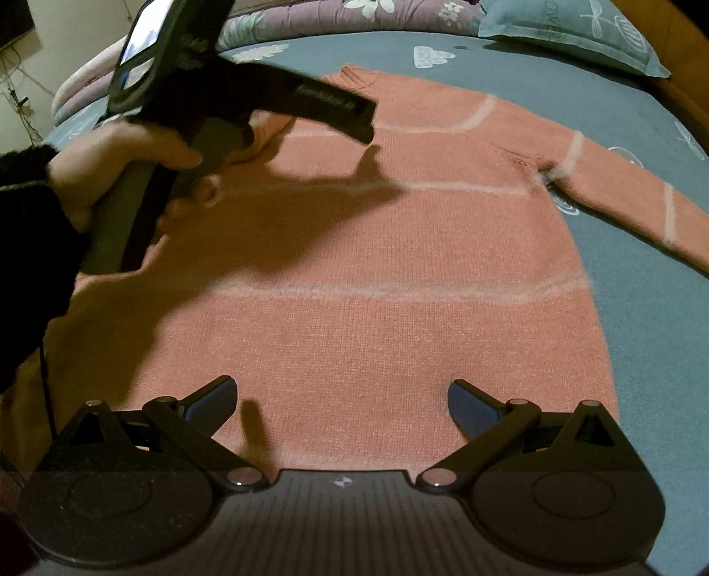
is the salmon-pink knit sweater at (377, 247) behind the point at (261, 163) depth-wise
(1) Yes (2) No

2

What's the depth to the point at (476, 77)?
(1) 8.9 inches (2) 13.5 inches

2

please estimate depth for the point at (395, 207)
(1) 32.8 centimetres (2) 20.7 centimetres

2

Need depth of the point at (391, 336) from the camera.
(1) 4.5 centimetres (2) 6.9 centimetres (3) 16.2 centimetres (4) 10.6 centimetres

3

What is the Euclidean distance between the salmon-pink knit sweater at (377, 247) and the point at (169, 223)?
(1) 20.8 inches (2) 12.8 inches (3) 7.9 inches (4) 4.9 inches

4

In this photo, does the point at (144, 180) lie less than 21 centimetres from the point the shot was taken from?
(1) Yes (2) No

1

